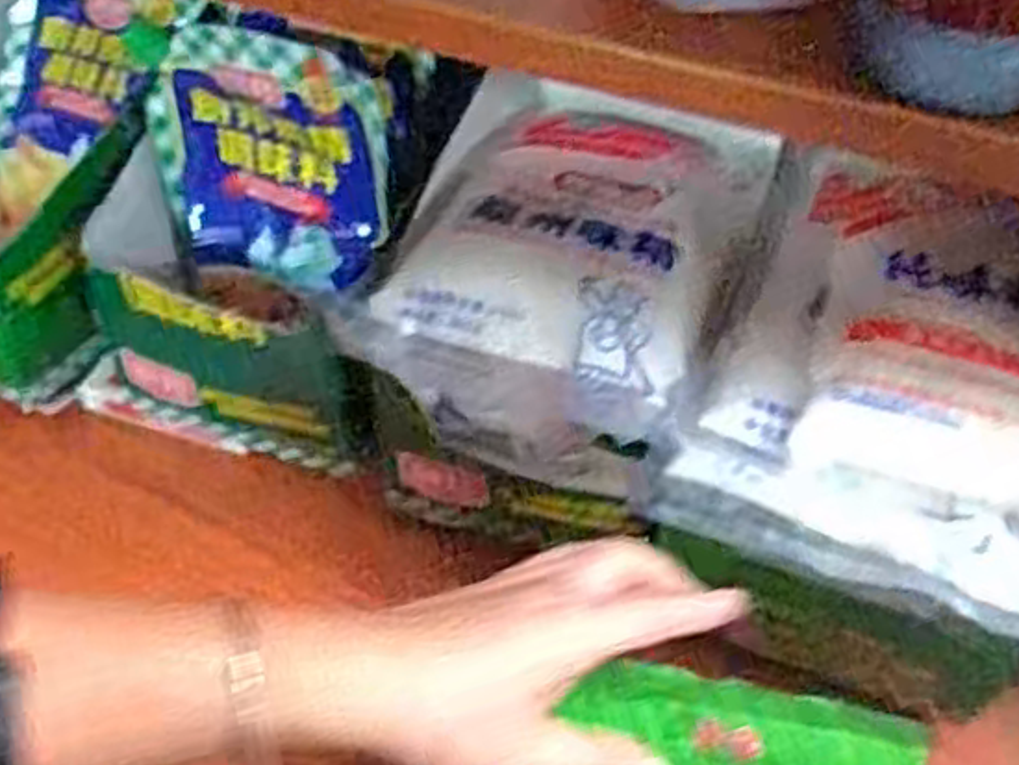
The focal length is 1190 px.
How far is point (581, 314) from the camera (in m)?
0.535
